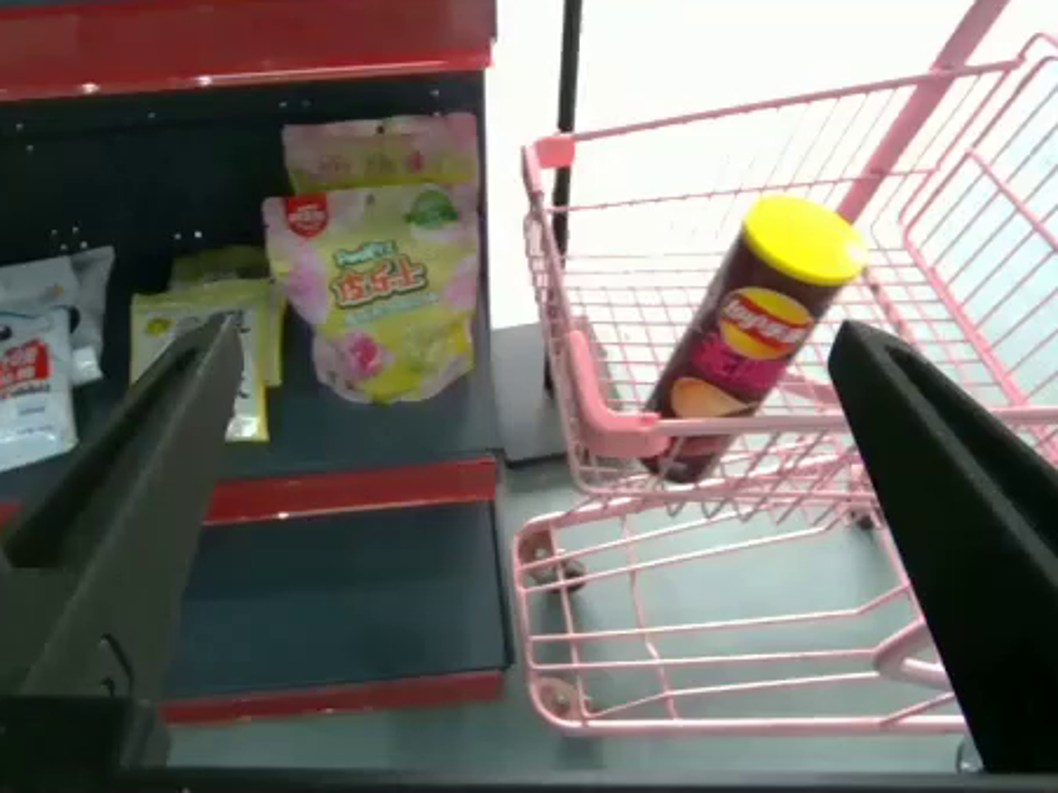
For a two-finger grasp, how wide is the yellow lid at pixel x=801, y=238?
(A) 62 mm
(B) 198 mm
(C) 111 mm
A
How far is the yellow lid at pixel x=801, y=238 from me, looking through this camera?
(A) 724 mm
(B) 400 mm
B
